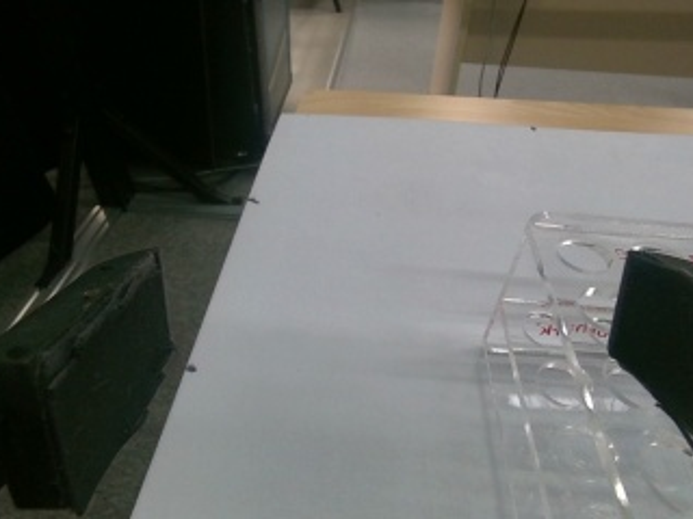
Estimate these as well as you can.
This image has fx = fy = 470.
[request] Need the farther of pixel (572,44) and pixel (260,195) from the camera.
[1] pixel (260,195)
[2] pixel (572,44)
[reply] [2] pixel (572,44)
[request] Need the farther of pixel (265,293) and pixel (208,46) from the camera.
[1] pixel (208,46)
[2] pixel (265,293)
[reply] [1] pixel (208,46)
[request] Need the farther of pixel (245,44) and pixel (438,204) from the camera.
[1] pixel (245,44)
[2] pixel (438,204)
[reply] [1] pixel (245,44)
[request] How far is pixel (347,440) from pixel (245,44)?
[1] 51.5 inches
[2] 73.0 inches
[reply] [1] 51.5 inches
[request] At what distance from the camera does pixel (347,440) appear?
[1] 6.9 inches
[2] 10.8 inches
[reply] [1] 6.9 inches
